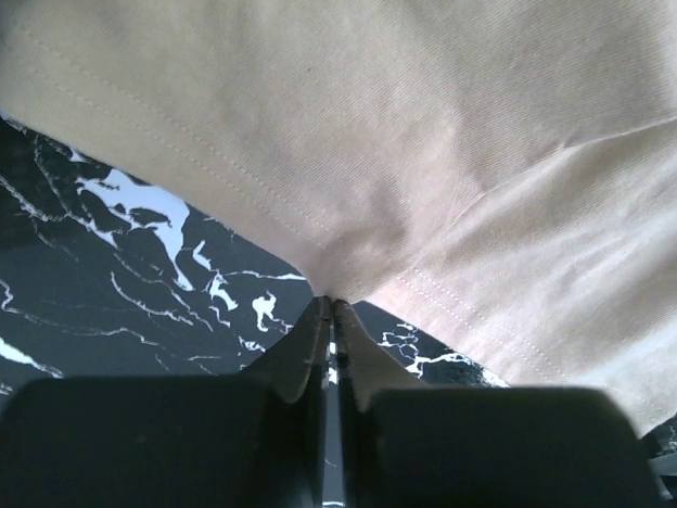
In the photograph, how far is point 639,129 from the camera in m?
0.117

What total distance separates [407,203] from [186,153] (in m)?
0.074

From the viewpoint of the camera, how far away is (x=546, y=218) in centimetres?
14.3

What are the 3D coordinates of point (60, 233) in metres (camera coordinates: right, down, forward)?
(-0.109, -0.008, 0.164)

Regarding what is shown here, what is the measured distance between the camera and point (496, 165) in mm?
130

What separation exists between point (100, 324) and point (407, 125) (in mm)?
162

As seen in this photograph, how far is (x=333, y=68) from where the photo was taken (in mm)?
119

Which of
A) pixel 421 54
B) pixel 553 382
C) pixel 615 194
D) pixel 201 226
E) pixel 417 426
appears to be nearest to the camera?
pixel 417 426

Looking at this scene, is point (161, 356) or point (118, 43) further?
point (161, 356)

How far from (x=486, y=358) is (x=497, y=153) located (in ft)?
0.324

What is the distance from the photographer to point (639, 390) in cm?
19.6

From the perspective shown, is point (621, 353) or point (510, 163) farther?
point (621, 353)

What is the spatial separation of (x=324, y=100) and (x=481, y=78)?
4.4 cm

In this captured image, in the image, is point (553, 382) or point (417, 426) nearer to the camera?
point (417, 426)

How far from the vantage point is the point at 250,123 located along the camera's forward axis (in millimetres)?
130

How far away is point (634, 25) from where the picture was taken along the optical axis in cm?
10.1

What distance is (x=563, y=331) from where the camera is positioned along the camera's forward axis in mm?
175

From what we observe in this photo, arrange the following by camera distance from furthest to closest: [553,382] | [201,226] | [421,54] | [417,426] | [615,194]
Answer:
[553,382] → [201,226] → [615,194] → [421,54] → [417,426]

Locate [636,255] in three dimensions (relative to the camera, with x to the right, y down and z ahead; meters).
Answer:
(0.109, 0.001, 0.153)

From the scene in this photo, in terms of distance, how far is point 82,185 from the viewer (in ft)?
0.494

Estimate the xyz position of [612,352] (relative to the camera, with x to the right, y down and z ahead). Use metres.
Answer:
(0.116, 0.042, 0.177)
